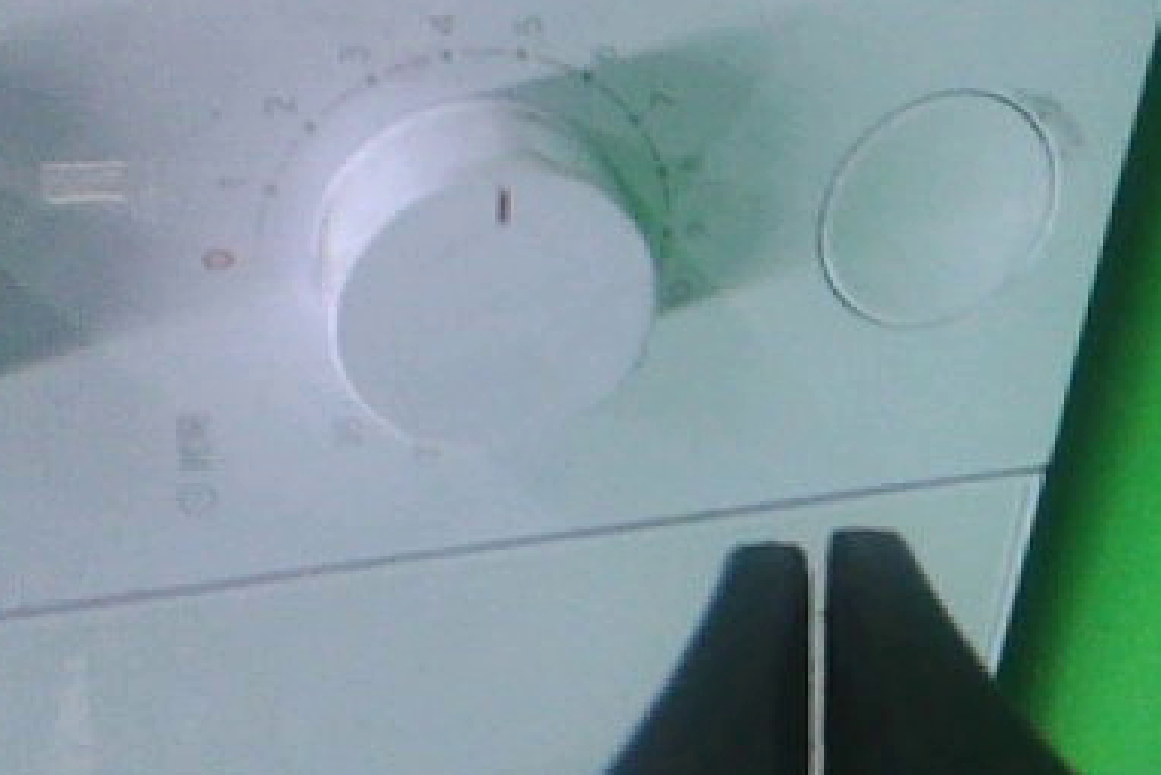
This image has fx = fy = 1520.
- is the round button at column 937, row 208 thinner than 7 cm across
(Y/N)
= Y
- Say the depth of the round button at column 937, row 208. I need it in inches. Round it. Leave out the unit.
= 8
